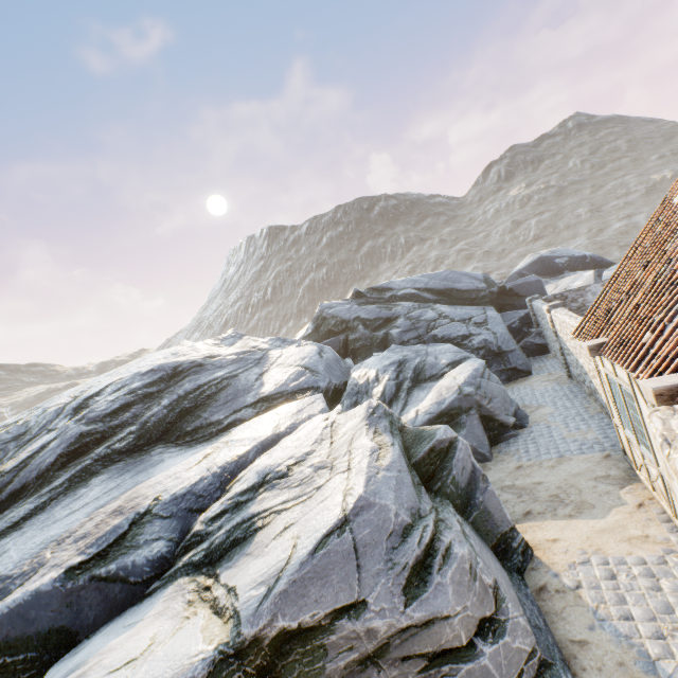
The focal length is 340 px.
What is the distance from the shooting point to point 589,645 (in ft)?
15.0

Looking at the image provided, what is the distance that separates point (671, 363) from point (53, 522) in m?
12.5

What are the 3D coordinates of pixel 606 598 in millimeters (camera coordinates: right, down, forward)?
(4029, 3901, 5105)

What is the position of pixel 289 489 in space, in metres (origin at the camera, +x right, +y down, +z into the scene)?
(-0.84, 2.57, 5.77)

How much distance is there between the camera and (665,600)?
15.8 ft

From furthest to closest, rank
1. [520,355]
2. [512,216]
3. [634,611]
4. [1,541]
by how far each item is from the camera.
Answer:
[512,216]
[520,355]
[1,541]
[634,611]

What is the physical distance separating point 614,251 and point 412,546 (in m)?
52.9

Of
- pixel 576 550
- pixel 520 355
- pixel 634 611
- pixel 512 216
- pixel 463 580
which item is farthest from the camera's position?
pixel 512 216

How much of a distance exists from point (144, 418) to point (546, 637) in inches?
472

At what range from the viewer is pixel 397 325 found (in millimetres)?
19469

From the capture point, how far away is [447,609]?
363cm

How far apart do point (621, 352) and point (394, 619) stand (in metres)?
5.72

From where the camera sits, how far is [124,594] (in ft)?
19.6

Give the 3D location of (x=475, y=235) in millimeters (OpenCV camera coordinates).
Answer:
(31372, -23804, 78125)

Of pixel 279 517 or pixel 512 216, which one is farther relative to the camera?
pixel 512 216

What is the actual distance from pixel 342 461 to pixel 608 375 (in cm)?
595

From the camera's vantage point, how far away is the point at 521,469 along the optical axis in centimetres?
905

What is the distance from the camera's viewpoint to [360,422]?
6.57 m

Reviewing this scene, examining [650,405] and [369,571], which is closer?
[369,571]

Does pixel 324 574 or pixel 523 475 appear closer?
pixel 324 574

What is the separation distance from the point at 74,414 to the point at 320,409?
9.39 metres

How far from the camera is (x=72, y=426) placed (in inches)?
447

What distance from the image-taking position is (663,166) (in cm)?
6544
